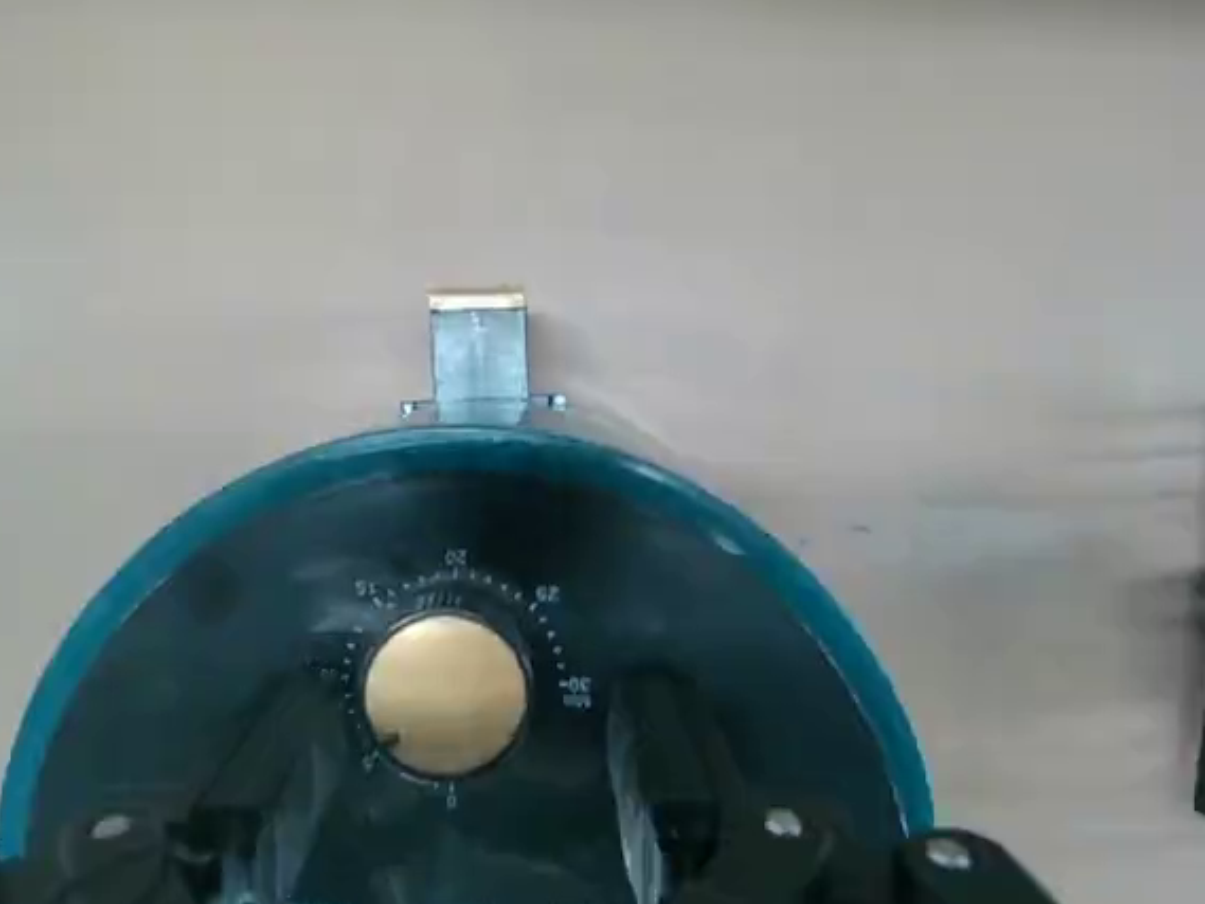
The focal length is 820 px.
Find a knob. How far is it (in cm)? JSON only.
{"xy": [447, 695], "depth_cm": 15.5}
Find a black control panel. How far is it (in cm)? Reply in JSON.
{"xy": [547, 538], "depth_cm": 17.3}
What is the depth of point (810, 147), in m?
0.42
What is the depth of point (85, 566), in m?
0.44
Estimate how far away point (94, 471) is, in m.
0.44
